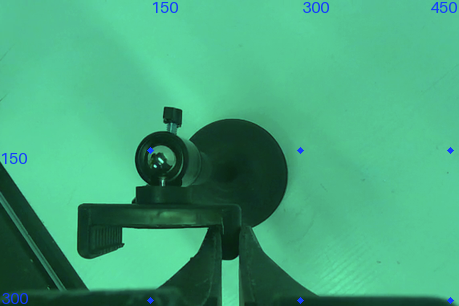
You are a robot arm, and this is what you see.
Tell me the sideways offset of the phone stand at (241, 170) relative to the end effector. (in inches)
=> right 0.3
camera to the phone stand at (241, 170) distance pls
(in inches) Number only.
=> 12.0
